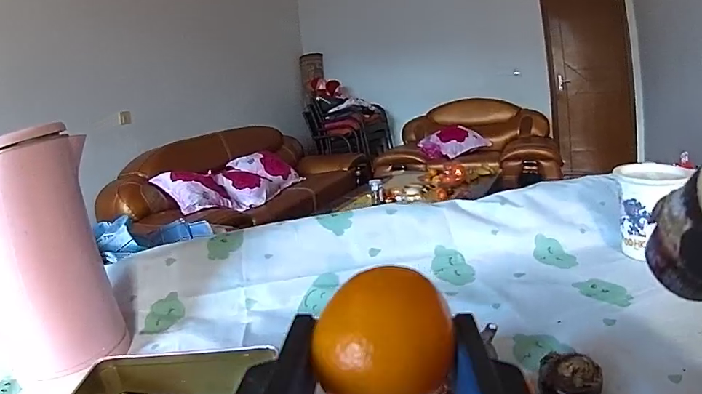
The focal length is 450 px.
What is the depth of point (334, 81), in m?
4.46
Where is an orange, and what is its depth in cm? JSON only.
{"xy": [381, 342], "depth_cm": 9.6}
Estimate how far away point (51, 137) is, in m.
0.30
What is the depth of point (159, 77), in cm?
286.0
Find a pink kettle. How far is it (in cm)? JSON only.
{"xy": [41, 280], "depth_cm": 29.3}
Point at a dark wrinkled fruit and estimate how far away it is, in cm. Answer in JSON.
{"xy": [563, 375], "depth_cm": 24.7}
